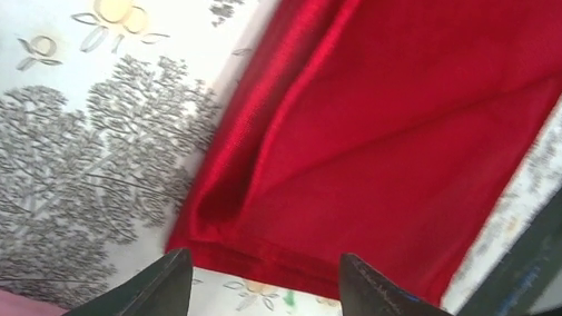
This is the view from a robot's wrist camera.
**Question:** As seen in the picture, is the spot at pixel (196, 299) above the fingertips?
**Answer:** No.

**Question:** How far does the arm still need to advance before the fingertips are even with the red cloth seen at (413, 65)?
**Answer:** 4.2 inches.

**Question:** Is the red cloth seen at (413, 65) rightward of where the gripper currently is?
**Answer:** Yes.

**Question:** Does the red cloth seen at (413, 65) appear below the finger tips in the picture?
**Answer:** No.

